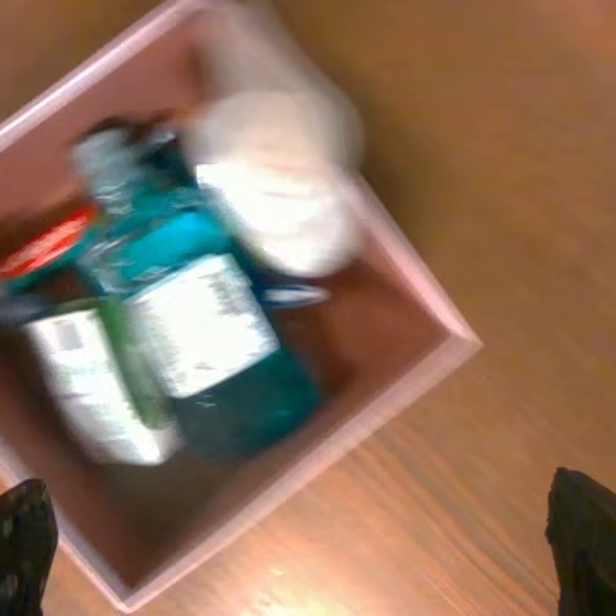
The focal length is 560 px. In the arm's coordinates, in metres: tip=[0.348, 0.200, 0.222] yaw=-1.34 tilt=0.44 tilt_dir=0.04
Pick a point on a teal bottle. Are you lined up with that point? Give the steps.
Teal bottle: pixel (158, 262)
Spot straight below the gripper: (249, 374)
Error right in the picture ≈ -0.047 m
Error up in the picture ≈ 0.058 m
Picture right, in the arm's axes = (cos(yaw), sin(yaw)) = (cos(-1.34), sin(-1.34)) = (0.229, -0.973)
Picture up, in the arm's axes = (-sin(yaw), cos(yaw)) = (0.973, 0.229)
Move = error right × picture right + error up × picture up = -0.047 × (0.229, -0.973) + 0.058 × (0.973, 0.229) = (0.046, 0.059) m
Target = tip + move = (0.348, 0.200) + (0.046, 0.059) = (0.394, 0.259) m
Distance to move = √(0.046² + 0.059²) = 0.075 m
Lined up (within 0.02 m)? 0.075 ≥ 0.02, so no
